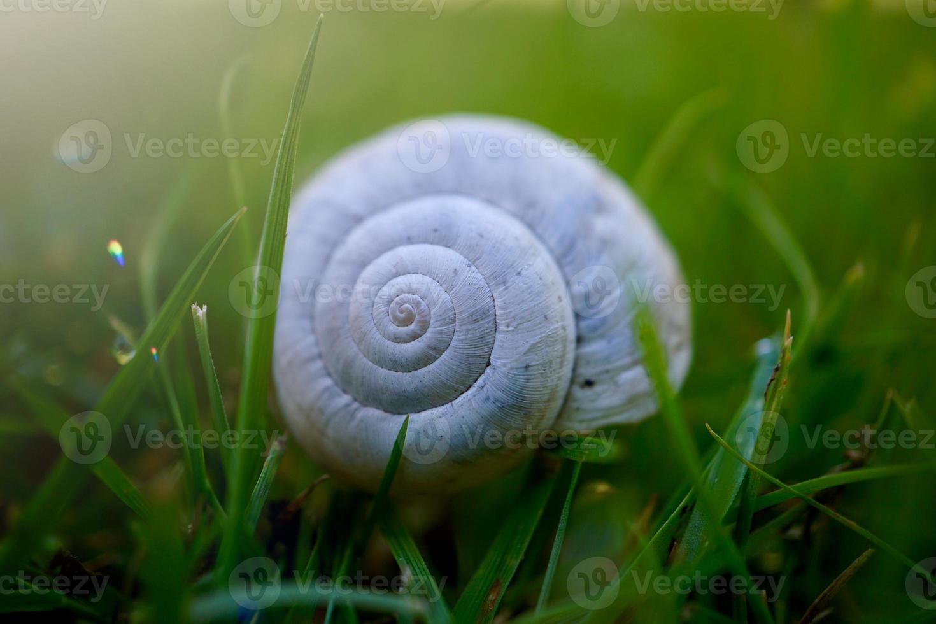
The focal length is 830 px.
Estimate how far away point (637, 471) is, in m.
0.042
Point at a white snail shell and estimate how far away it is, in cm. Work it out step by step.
Pixel: (465, 301)
Edge pixels: (274, 360), (667, 245)
Size in the image = sqrt((667 - 274)^2 + (360 - 245)^2) = 409 px
Physical size: about 1.8 cm
Distance from the camera = focal length * physical size / size in the image = 830 * 1.8 / 409 = 3.7 cm
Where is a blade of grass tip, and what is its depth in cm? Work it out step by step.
Pixel: (265, 325)
Edge pixels: (223, 577), (321, 21)
Size in the image = sqrt((321 - 223)^2 + (577 - 21)^2) = 565 px
Physical size: about 2.3 cm
Distance from the camera = focal length * physical size / size in the image = 830 * 2.3 / 565 = 3.4 cm
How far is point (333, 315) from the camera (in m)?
0.037
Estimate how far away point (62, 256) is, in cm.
4.8
